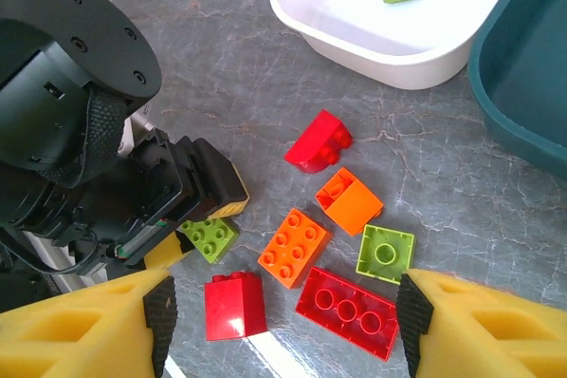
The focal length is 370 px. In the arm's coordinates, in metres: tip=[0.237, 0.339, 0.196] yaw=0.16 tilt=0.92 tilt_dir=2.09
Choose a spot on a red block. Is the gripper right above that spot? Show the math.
Red block: pixel (233, 304)
Going straight down, the gripper lands at: (396, 292)
Offset right in the picture ≈ -0.105 m
Offset up in the picture ≈ -0.007 m
Picture right, in the arm's axes = (cos(yaw), sin(yaw)) = (cos(0.16), sin(0.16)) = (0.987, 0.159)
Picture up, in the arm's axes = (-sin(yaw), cos(yaw)) = (-0.159, 0.987)
Move = offset right * picture right + offset up * picture up = -0.105 * (0.987, 0.159) + (-0.007) * (-0.159, 0.987) = (-0.103, -0.024) m
Goal = tip + move = (0.237, 0.339) + (-0.103, -0.024) = (0.134, 0.315) m
Length of the move = sqrt((-0.103)^2 + (-0.024)^2) = 0.106 m
Lined up (within 0.02 m)? 0.106 >= 0.02, so no
